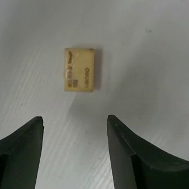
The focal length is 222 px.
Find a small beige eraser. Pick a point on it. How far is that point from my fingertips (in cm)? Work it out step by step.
Where the fingertips would meet: pixel (75, 121), depth ≈ 14.9 cm
Small beige eraser: pixel (80, 69), depth ≈ 16.5 cm
Ahead = object depth - fingertip depth = 16.5 - 14.9 = 1.6 cm
Right of the fingertips ≈ 0.3 cm
Down from the fingertips ≈ -3.7 cm
Straight-line distance = √(ahead² + right² + down²) = √(1.6² + 0.3² + (-3.7)²) = 4.0 cm
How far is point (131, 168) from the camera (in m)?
0.075
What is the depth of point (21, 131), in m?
0.113
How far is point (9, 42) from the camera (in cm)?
18.0
